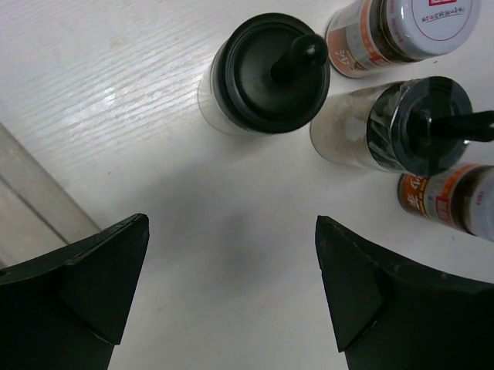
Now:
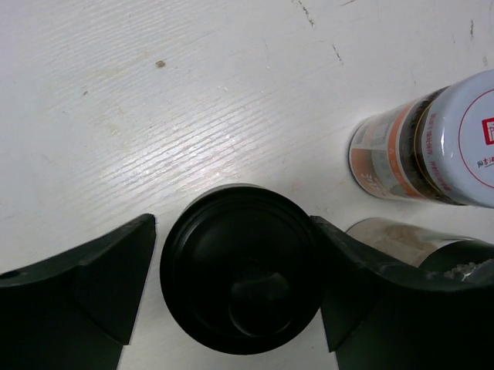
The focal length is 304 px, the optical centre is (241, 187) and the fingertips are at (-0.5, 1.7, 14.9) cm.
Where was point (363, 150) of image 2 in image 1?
[338, 30]
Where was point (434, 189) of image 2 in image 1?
[392, 48]
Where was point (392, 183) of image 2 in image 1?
[360, 51]
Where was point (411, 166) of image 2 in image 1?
[377, 29]
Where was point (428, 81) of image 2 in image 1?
out of view
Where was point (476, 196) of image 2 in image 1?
[423, 47]
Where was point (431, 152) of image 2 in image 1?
[392, 11]
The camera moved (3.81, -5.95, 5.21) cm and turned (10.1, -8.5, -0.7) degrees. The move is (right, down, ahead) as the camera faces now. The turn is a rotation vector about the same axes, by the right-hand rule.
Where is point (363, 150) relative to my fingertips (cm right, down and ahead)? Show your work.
In image 1: (338, 30)
Lens distortion: small
Corrected for the turn = (338, 30) rotated by (-10.1, 8.5, 0.7) degrees = (383, 87)
Disparity in y = 87 − 150 = -63 px
Pixels from centre = 87 − 187 = -100 px
Depth = (focal length × move down − pixels from centre × move ahead) / disparity = (304 × (-5.95) − (-100) × 5.21) / (-63) = (-1808.8 − (-521)) / (-63) = -1287.8 / (-63) = 20.4 cm
Right of the camera = (x − centre x) × depth / focal length = (363 − 241) × 20.4 / 304 = 8.2 cm
Down from the camera = (y − centre y) × depth / focal length = (150 − 187) × 20.4 / 304 = -2.5 cm
Offset = (right, down, depth) − fingertips = (8.2, -2.5, 20.4) − (-0.5, 1.7, 14.9) = (8.7, -4.2, 5.5) cm
Is that point where the fingertips would close? no
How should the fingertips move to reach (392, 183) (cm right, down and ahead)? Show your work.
In image 1: (360, 51)
Lens distortion: small
Corrected for the turn = (360, 51) rotated by (-10.1, 8.5, 0.7) degrees = (408, 106)
Disparity in y = 106 − 183 = -77 px
Pixels from centre = 106 − 187 = -81 px
Depth = (focal length × move down − pixels from centre × move ahead) / disparity = (304 × (-5.95) − (-81) × 5.21) / (-77) = (-1808.8 − (-422.01)) / (-77) = -1386.79 / (-77) = 18.0 cm
Right of the camera = (x − centre x) × depth / focal length = (392 − 241) × 18.0 / 304 = 8.9 cm
Down from the camera = (y − centre y) × depth / focal length = (183 − 187) × 18.0 / 304 = -0.2 cm
Offset = (right, down, depth) − fingertips = (8.9, -0.2, 18.0) − (-0.5, 1.7, 14.9) = (9.4, -1.9, 3.1) cm
Is that point where the fingertips would close? no
